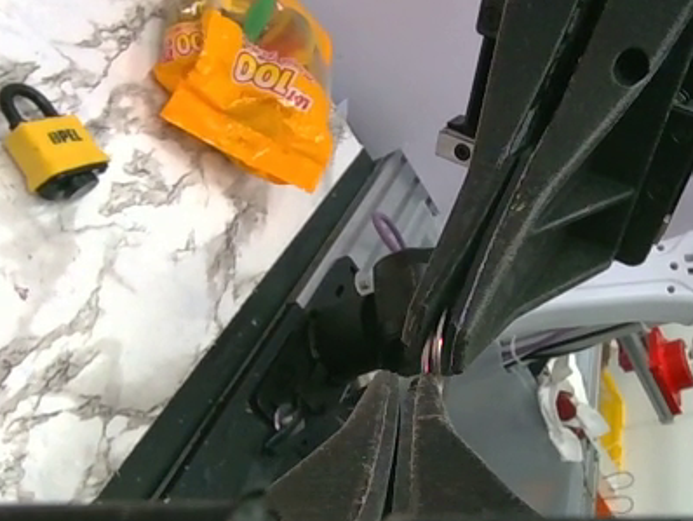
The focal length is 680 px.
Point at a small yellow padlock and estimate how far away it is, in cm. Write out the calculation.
Pixel: (60, 161)
Edge pixels: (5, 87), (83, 193)
Size in pixels = √((83 − 5)² + (193 − 87)²) = 132 px
Real size ≈ 7.3 cm
Distance = focal length × real size / size in pixels = 680 × 7.3 / 132 = 37.6 cm
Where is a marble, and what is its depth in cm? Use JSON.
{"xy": [40, 326], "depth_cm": 38.2}
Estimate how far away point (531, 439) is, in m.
0.878
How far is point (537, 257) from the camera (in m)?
0.182
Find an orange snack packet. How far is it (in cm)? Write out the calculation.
Pixel: (246, 56)
Edge pixels: (166, 11), (328, 107)
Size in pixels = √((328 − 166)² + (107 − 11)²) = 188 px
Real size ≈ 13.9 cm
Distance = focal length × real size / size in pixels = 680 × 13.9 / 188 = 50.3 cm
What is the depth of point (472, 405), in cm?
77.0
